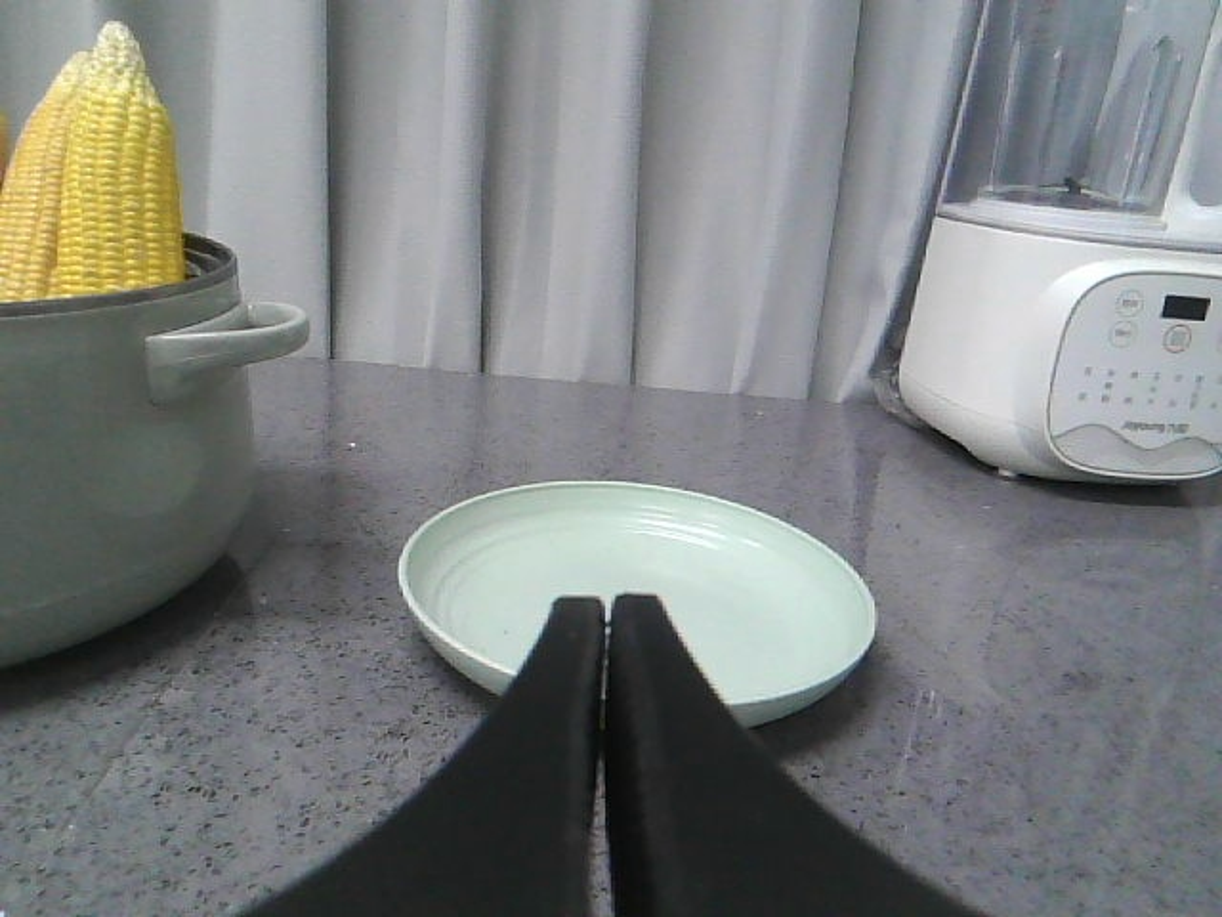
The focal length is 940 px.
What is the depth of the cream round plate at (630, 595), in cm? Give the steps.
Physical span ≈ 19.2 cm
Edges: (399, 566), (872, 627)
Span in the image = sqrt((872 - 399)^2 + (627 - 566)^2) = 477 px
Distance from the camera = focal length * physical span / span in the image = 940 * 19.2 / 477 = 37.8 cm
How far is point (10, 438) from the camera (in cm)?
29.5
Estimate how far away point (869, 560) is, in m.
0.507
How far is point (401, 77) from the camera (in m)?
0.739
